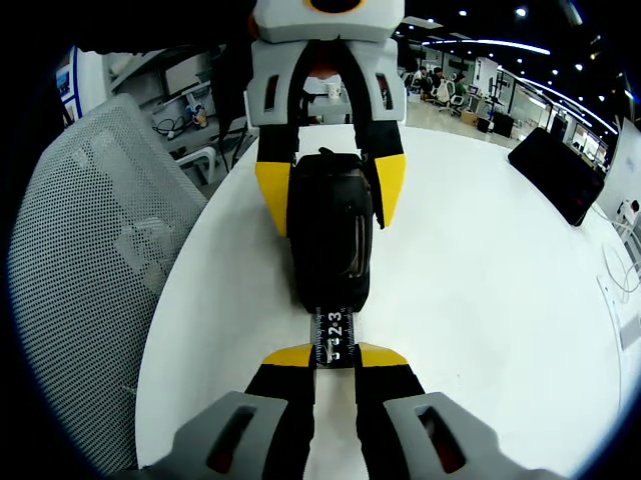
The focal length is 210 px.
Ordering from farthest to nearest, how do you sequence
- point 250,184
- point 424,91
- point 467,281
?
point 424,91, point 250,184, point 467,281

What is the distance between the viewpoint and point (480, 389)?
90mm

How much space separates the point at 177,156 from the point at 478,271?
155.1cm

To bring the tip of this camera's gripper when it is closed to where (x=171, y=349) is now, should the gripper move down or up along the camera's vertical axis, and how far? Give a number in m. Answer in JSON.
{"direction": "down", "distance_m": 0.019}

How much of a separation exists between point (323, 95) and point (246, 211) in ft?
3.198

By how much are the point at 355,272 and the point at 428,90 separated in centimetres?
524.7

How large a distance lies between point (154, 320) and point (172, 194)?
14.4 centimetres

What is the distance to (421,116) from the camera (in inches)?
116.54

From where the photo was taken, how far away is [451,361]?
109 mm

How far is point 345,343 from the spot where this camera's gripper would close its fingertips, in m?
0.010

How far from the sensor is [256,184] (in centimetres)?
25.7

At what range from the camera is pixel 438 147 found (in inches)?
13.07

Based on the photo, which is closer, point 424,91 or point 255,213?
point 255,213

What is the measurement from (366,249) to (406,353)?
7.5 centimetres

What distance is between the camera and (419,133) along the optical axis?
38.3cm

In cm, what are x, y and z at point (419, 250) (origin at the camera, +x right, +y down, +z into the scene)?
(7.8, 0.4, 17.3)

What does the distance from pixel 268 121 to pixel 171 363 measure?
0.595 ft

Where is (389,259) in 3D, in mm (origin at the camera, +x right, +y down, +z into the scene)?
(49, 11, 168)

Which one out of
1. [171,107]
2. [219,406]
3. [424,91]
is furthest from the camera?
[424,91]

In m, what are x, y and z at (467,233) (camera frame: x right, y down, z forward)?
(0.141, -0.013, 0.184)

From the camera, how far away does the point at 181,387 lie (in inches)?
3.85

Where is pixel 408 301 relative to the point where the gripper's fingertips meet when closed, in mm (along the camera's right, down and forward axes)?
(53, -22, 17)

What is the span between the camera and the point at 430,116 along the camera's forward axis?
3.043m

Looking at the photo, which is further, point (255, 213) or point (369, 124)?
point (255, 213)

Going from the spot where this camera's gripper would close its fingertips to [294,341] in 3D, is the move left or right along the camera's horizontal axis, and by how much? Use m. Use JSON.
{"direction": "left", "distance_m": 0.026}

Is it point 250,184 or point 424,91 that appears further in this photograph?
point 424,91

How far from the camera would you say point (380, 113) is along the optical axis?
104 millimetres
